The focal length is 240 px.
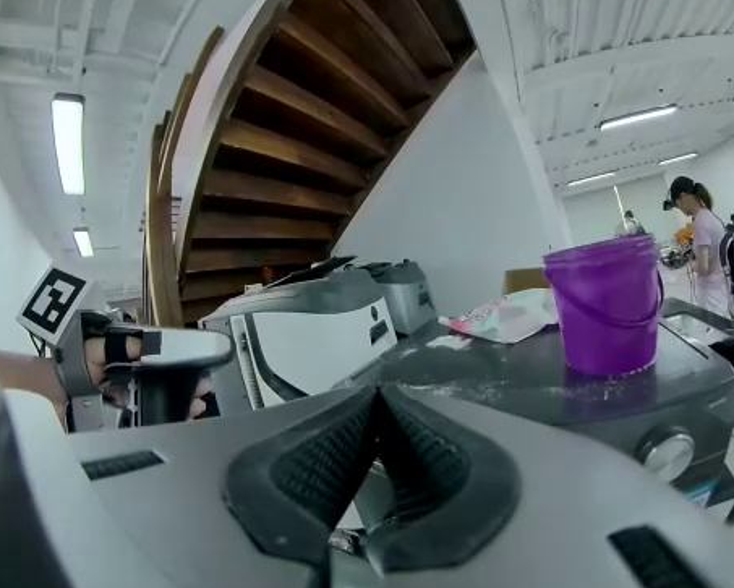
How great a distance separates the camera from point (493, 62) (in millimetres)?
1129

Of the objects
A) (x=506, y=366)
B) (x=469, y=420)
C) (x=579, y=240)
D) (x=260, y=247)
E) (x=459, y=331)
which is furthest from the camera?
(x=579, y=240)

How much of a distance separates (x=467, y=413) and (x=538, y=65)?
9.212ft

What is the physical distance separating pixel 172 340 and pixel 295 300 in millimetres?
535

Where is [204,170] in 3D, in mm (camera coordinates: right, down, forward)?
(-764, -551, 945)

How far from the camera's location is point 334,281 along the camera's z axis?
0.750 meters

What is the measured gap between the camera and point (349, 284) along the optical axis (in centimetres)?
77.2

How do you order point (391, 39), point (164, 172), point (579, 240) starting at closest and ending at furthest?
point (391, 39) < point (164, 172) < point (579, 240)

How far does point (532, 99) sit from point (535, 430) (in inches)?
119.07

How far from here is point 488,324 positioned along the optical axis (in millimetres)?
473

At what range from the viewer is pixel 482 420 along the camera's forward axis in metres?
0.075

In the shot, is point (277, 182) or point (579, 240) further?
point (579, 240)

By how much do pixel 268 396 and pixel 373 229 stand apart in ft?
4.793

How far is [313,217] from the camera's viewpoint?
1.907 m

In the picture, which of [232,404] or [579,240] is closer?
[232,404]

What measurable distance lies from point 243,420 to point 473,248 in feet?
5.285

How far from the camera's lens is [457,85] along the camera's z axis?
51.25 inches

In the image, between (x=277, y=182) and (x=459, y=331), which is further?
(x=277, y=182)

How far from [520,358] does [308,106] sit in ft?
4.519

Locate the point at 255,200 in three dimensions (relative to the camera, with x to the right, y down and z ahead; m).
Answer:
(-0.652, -0.528, 1.287)

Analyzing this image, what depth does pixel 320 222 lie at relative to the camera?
6.507ft

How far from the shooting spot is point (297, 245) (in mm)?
2035

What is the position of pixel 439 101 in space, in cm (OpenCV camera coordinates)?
(51.1, -137.8, 139.2)
